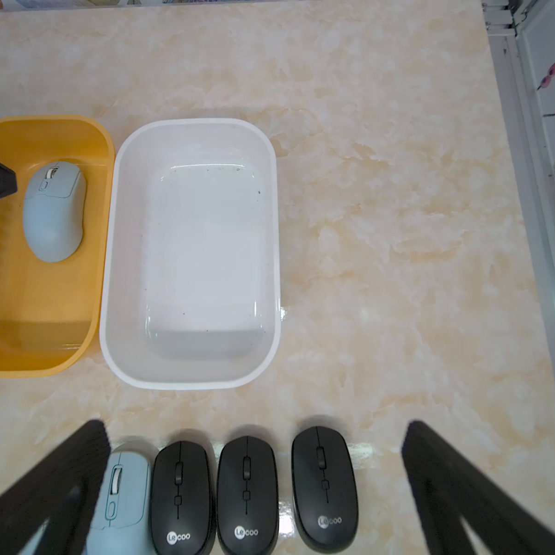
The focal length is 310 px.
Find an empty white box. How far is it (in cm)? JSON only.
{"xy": [197, 125], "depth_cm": 32.3}
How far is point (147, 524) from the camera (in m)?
0.281
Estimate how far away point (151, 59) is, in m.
0.414
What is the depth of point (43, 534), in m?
0.079
